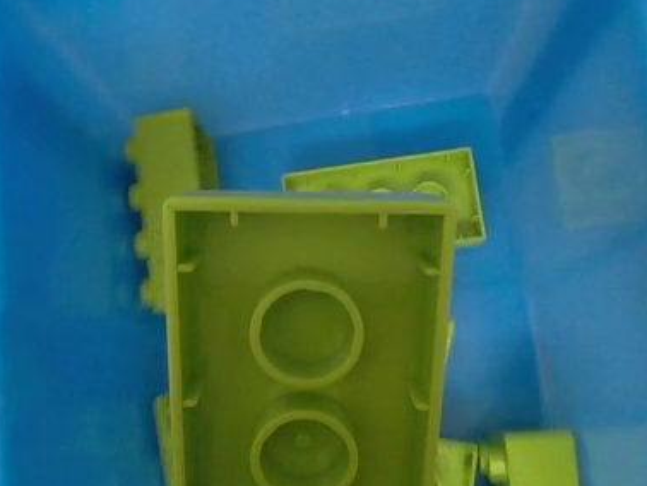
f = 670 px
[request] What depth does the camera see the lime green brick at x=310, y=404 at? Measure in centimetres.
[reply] 8.3
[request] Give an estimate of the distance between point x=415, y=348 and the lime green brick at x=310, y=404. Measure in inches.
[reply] 0.6
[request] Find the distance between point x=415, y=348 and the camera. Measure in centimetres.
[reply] 8.5
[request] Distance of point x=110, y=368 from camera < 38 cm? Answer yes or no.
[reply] yes
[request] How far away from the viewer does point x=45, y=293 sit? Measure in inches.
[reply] 5.8
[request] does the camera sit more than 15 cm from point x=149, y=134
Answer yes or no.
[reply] yes
